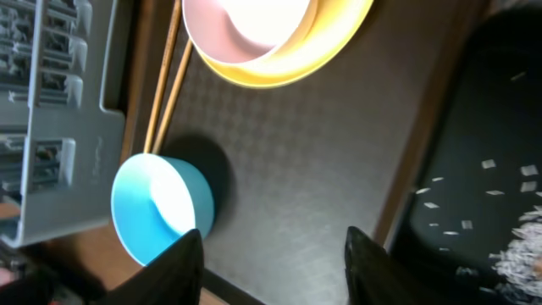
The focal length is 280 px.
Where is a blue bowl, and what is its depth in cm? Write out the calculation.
Location: (163, 203)
Edge pixels: (113, 223), (204, 179)
Span in the image = sqrt((204 - 113)^2 + (223 - 179)^2) = 101 px
True span: about 11.3 cm
Distance from the camera = focal length * true span / span in the image = 280 * 11.3 / 101 = 31.3 cm
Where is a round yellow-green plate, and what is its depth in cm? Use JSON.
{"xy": [341, 13], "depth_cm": 22.0}
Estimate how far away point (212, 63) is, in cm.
27.0
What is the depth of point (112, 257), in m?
0.383
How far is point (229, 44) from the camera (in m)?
0.257
